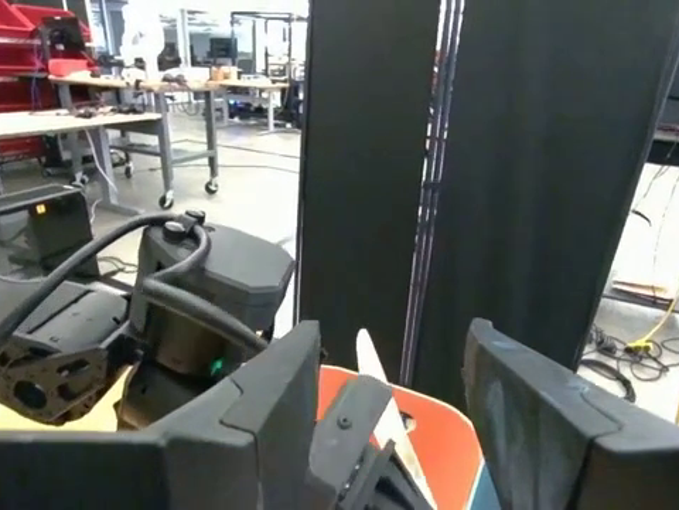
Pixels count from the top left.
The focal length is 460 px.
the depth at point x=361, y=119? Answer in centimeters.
approx. 139.9 cm
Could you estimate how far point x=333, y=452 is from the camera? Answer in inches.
approx. 6.9 in
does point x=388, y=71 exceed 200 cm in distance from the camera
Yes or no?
no
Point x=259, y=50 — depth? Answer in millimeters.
approx. 5483 mm
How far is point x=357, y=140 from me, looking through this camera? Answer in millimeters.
approx. 1432 mm
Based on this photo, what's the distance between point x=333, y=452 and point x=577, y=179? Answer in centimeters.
approx. 127.7 cm
